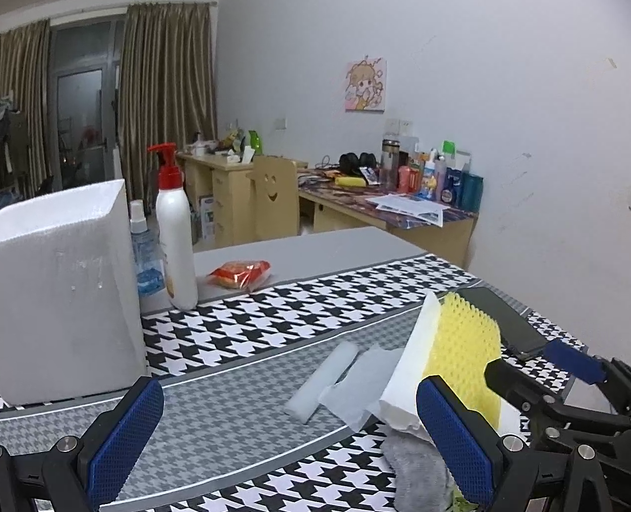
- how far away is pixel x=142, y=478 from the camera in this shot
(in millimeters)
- 147 millimeters
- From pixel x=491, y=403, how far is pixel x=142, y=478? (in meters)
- 0.248 meters
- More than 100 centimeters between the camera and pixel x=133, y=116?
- yep
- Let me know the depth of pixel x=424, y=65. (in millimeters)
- 1144 millimeters
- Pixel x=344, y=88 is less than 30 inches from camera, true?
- nope
